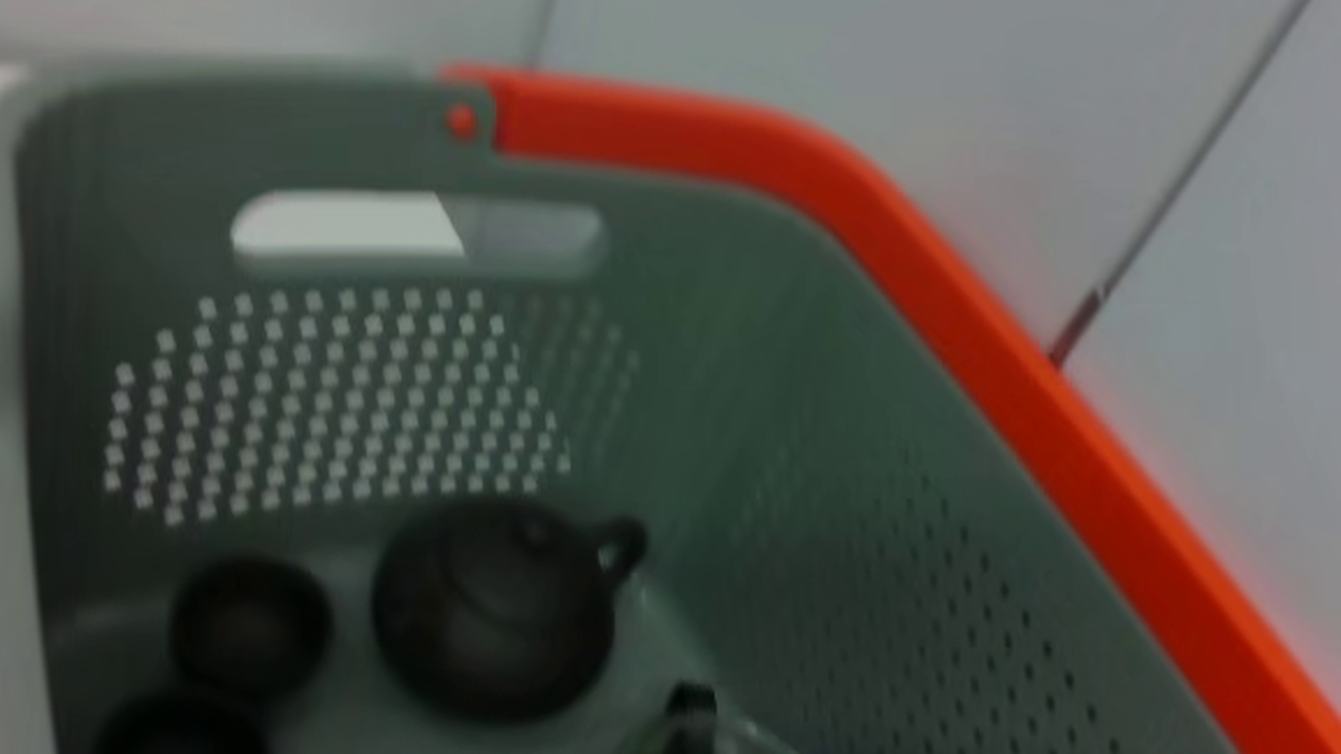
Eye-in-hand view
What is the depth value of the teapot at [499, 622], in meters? About 0.440m.
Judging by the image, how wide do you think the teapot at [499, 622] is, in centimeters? Around 7.7cm, I'd say.
